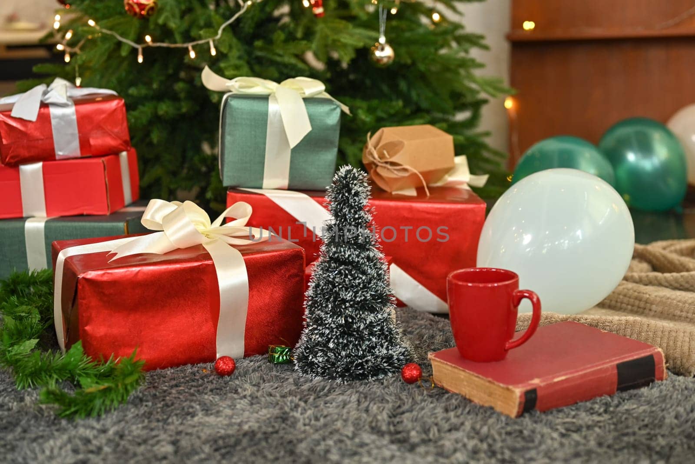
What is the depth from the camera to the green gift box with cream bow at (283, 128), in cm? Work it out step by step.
Edges: (220, 112), (349, 112)
Actual span parallel to the image plane ≈ 23.4 cm
Span in the image = 349 - 220 = 129 px
Focal length ≈ 670 px
Depth = focal length * actual span / span in the image = 670 * 23.4 / 129 = 121.5 cm
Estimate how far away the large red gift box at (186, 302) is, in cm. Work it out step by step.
Edges: (61, 316), (304, 291)
Actual span parallel to the image plane ≈ 34.2 cm
Span in the image = sqrt((304 - 61)^2 + (316 - 291)^2) = 244 px
Depth = focal length * actual span / span in the image = 670 * 34.2 / 244 = 93.9 cm
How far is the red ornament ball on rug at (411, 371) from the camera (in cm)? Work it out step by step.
Edges: (401, 373), (422, 373)
Actual span parallel to the image plane ≈ 2.9 cm
Span in the image = 422 - 401 = 21 px
Depth = focal length * actual span / span in the image = 670 * 2.9 / 21 = 92.5 cm
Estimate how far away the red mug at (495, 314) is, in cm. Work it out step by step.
Edges: (492, 268), (492, 362)
Actual span parallel to the image plane ≈ 11.5 cm
Span in the image = 362 - 268 = 94 px
Depth = focal length * actual span / span in the image = 670 * 11.5 / 94 = 82.0 cm
